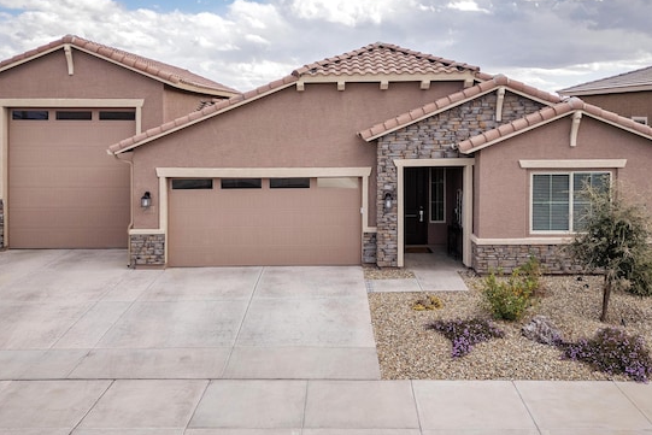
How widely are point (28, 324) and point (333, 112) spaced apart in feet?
25.1

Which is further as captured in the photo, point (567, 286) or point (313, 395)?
point (567, 286)

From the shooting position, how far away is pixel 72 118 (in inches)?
671

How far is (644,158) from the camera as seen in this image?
14.0 m

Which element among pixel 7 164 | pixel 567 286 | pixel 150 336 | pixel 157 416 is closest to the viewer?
pixel 157 416

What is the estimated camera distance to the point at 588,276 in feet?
45.0

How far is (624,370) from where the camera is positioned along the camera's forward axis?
8.63m

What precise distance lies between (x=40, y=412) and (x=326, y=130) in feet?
30.0

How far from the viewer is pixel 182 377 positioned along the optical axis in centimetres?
871

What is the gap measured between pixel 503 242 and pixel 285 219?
4.70 m

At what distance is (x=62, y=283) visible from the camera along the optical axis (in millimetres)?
13605

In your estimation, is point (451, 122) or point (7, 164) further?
point (7, 164)

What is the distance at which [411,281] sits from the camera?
13.6m

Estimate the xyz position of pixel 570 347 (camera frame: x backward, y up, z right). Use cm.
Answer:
(-931, -176, 331)

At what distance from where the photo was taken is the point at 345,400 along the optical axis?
7.92m

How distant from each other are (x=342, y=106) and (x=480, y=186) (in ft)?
11.6

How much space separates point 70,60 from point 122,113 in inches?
67.2

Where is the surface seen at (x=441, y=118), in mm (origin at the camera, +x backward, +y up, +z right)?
(-14524, 2087, 2443)

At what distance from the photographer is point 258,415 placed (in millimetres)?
7564

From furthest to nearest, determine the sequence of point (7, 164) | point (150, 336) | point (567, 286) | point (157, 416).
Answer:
point (7, 164)
point (567, 286)
point (150, 336)
point (157, 416)

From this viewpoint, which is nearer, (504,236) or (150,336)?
(150,336)

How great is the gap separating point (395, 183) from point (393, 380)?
6773 millimetres

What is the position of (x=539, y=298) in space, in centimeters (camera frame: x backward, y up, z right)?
(-1175, -138, 364)
